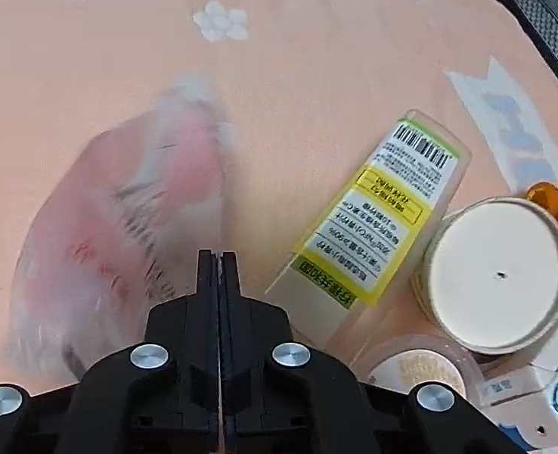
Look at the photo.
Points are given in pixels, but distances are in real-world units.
Point column 72, row 296 lies at a distance from point column 178, row 436 of about 8.7cm.
Taking depth into account, point column 29, row 38 and point column 488, row 73 are 36.8cm apart.
The camera is separated from point column 29, row 38 by 24.0cm.
The distance from the camera to point column 488, row 73 comes out to 36.9cm.
In camera coordinates, point column 72, row 296 has a depth of 14.1cm.
